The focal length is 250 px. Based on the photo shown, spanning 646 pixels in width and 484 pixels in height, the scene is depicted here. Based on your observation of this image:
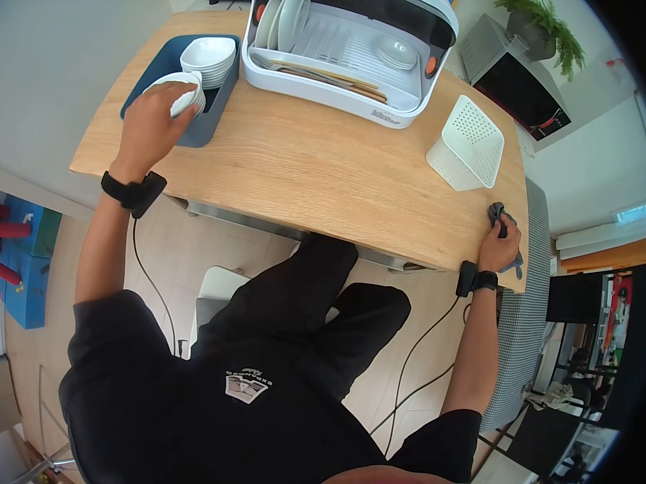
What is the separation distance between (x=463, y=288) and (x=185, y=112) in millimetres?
570

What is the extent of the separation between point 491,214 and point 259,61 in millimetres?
595

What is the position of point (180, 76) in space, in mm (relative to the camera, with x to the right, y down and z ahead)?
(-239, -299, 314)

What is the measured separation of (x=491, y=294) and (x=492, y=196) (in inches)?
11.09

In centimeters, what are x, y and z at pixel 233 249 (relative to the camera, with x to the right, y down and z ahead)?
(-40.8, 3.7, 108.7)

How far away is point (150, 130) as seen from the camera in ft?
0.704

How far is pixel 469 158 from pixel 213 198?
1.836ft

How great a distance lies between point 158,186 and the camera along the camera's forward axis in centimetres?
29.3

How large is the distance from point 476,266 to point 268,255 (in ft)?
3.036

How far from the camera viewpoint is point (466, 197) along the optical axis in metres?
0.505

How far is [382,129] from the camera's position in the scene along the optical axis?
1.563 feet

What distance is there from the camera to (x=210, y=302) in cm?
63.8

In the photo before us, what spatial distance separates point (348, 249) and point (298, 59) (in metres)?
0.563

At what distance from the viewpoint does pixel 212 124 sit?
1.237ft

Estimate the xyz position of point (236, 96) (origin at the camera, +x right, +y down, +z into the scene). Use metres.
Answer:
(-0.168, -0.304, 0.429)

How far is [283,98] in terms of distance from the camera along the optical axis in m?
0.446

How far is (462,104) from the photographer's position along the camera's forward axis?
0.451 metres

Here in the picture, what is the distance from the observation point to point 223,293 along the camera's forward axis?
641mm
